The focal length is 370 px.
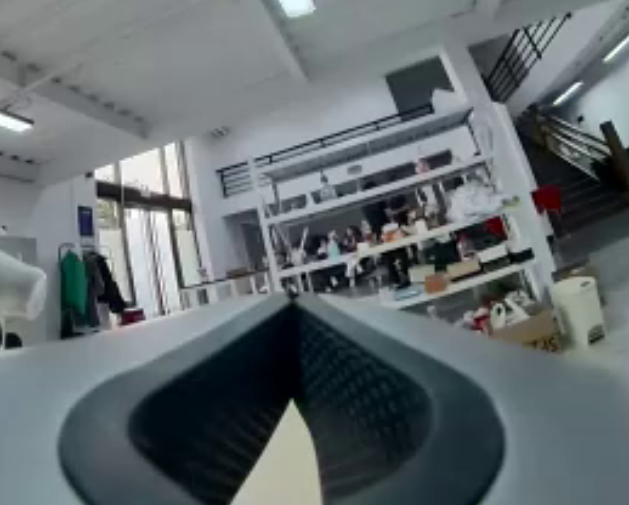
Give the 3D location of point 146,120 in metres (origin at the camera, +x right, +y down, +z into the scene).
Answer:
(-1.783, -1.297, 3.448)

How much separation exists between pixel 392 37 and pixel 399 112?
1.537 m

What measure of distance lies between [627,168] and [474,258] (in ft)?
10.924

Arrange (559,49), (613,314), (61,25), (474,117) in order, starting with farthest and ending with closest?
(559,49) → (474,117) → (613,314) → (61,25)

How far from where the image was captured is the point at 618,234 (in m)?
3.561

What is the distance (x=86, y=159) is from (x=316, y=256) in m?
2.807

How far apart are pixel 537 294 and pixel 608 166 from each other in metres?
3.289

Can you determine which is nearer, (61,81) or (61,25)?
(61,25)

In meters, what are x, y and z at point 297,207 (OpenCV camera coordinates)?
(-0.143, -0.375, 3.145)

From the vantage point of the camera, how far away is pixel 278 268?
290.7 cm

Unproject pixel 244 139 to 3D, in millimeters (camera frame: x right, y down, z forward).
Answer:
(-968, -1499, 4768)

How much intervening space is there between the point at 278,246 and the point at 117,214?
3030mm

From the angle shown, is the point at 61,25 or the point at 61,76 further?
the point at 61,76

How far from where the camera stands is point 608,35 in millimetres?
3198

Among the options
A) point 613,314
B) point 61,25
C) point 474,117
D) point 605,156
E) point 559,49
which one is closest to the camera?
point 61,25

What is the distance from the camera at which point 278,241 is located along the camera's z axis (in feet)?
10.116

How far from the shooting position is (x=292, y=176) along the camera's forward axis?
312.5 centimetres

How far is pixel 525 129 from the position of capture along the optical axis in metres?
5.400

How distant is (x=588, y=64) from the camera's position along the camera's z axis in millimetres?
3880

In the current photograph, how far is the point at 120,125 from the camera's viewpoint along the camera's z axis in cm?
313.3

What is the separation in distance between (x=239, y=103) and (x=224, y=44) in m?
0.876

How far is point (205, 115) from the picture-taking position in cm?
341.6

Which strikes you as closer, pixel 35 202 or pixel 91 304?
pixel 35 202
